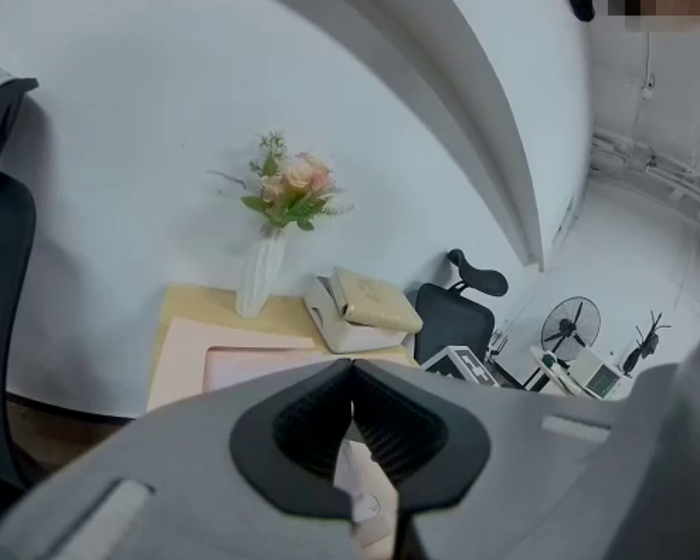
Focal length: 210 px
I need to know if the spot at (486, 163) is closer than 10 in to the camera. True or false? false
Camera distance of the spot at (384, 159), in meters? Roughly 0.494 m from the viewpoint.
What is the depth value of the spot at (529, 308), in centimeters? Close to 236.6 cm.
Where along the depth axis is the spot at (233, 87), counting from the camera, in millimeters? Around 260 mm.
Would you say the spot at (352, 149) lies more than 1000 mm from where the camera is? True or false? false
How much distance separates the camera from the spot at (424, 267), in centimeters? The camera is 86.0 cm from the spot at (424, 267).
